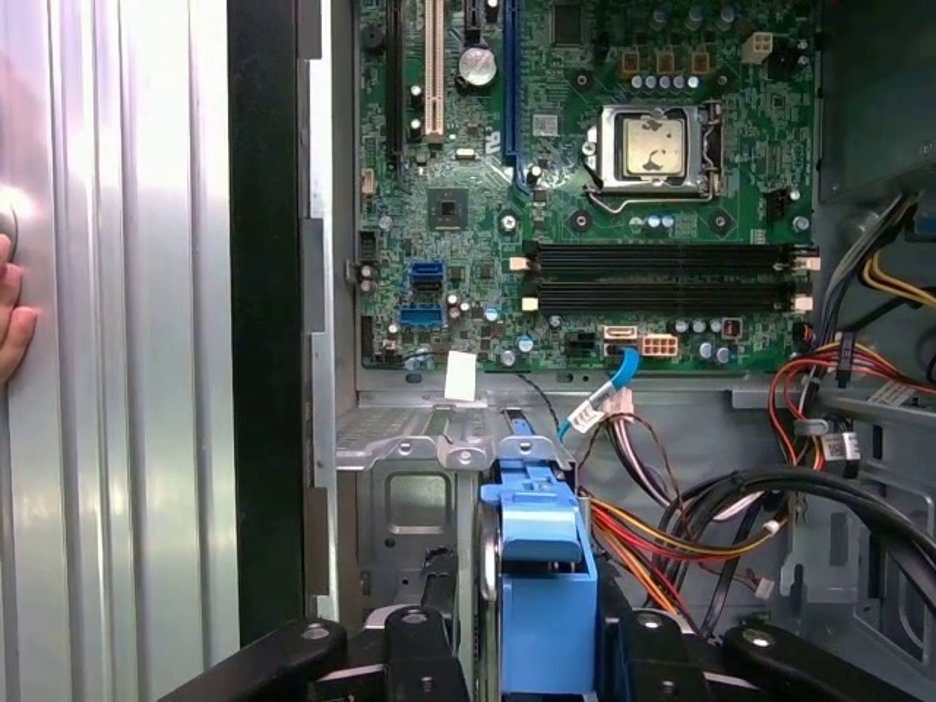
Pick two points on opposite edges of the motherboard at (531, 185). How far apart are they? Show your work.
True size ≈ 24.4 cm
Edges: (360, 185), (812, 185)
Size in the image = 812 - 360 = 452 px
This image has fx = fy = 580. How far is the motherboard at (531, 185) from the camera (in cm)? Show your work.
Depth = focal length * true size / size in the image = 580 * 24.4 / 452 = 31.3 cm
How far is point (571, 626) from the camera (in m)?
0.12
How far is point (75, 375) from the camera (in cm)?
33.4
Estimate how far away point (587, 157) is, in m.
0.31
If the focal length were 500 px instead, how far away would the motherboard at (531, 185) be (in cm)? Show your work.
Depth = focal length * true size / size in the image = 500 * 24.4 / 452 = 27.0 cm
